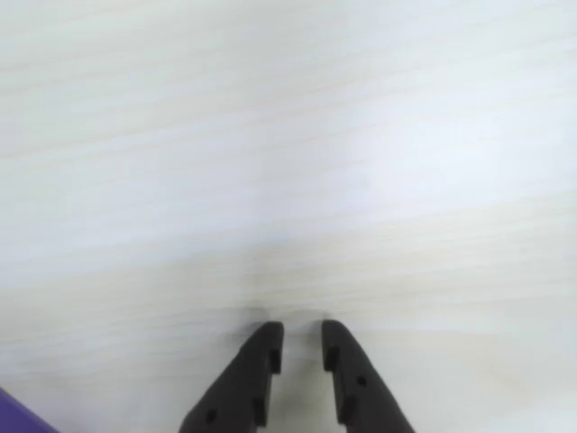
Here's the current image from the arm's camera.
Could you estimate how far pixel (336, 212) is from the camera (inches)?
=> Maybe 4.9 in.
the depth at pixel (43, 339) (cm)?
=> About 13.6 cm.
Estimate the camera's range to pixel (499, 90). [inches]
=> Somewhere near 4.6 in.
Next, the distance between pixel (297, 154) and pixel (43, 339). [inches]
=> Somewhere around 5.3 in.
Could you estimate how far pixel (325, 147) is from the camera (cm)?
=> Depth: 12.3 cm.
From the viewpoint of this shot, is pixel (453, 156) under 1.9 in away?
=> No
